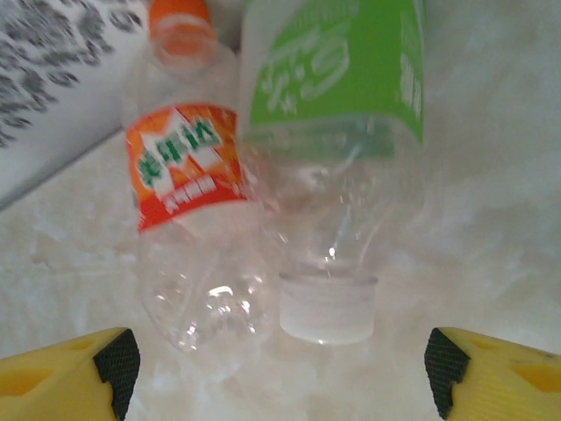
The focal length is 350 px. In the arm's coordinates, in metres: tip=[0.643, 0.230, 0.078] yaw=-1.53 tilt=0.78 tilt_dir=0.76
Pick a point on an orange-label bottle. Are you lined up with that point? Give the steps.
Orange-label bottle: pixel (188, 175)
Where the gripper would land if it went straight down: (314, 331)
Gap right in the picture ≈ -0.041 m
Gap up in the picture ≈ 0.052 m
Picture right, in the arm's axes = (cos(yaw), sin(yaw)) = (cos(-1.53), sin(-1.53)) = (0.041, -0.999)
Picture up, in the arm's axes = (-sin(yaw), cos(yaw)) = (0.999, 0.041)
Move = gap right * picture right + gap up * picture up = -0.041 * (0.041, -0.999) + 0.052 * (0.999, 0.041) = (0.050, 0.043) m
Target = tip + move = (0.643, 0.230) + (0.050, 0.043) = (0.693, 0.273) m
Distance to move = sqrt(0.050^2 + 0.043^2) = 0.066 m
Lined up (within 0.02 m)? 0.066 >= 0.02, so no
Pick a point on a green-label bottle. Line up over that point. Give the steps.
Green-label bottle: pixel (337, 113)
Where the gripper would land if it went straight down: (314, 331)
Gap right in the picture ≈ 0.017 m
Gap up in the picture ≈ 0.061 m
Picture right, in the arm's axes = (cos(yaw), sin(yaw)) = (cos(-1.53), sin(-1.53)) = (0.041, -0.999)
Picture up, in the arm's axes = (-sin(yaw), cos(yaw)) = (0.999, 0.041)
Move = gap right * picture right + gap up * picture up = 0.017 * (0.041, -0.999) + 0.061 * (0.999, 0.041) = (0.062, -0.014) m
Target = tip + move = (0.643, 0.230) + (0.062, -0.014) = (0.705, 0.216) m
Distance to move = sqrt(0.062^2 + (-0.014)^2) = 0.064 m
Already lined up (within 0.02 m)? 0.064 >= 0.02, so no
